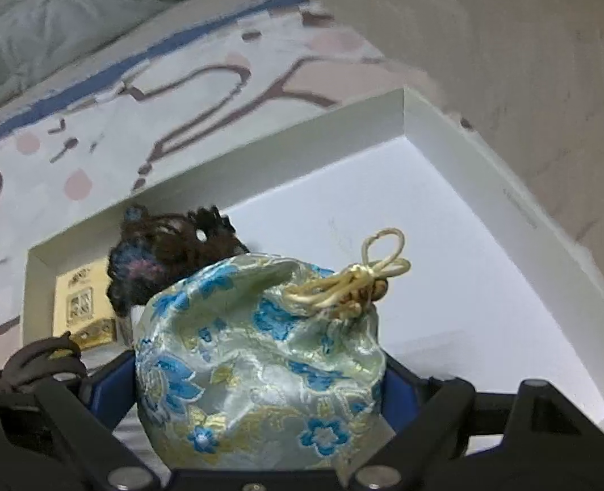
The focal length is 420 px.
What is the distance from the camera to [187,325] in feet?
0.363

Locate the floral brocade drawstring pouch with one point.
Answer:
(260, 363)

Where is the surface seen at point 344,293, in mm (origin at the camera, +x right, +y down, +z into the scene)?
(12, 13, 119)

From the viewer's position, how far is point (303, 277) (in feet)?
0.402

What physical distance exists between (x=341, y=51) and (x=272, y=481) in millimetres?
421

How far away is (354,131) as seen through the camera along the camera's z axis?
1.031 ft

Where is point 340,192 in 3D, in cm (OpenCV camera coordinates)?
(2.9, -3.9, 30.8)

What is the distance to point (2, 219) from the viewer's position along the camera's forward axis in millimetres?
353

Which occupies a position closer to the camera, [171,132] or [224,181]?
[224,181]

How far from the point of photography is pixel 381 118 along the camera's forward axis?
314 millimetres

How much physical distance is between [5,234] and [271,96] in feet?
0.965

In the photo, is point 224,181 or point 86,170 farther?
point 86,170

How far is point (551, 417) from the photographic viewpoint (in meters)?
0.073

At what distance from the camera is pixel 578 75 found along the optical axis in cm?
38.1

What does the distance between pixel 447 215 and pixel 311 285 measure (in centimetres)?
19.4

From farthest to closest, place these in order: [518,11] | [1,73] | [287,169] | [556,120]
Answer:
[1,73], [518,11], [556,120], [287,169]

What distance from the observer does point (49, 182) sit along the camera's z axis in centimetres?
37.3

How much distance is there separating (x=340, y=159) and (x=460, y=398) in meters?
0.262
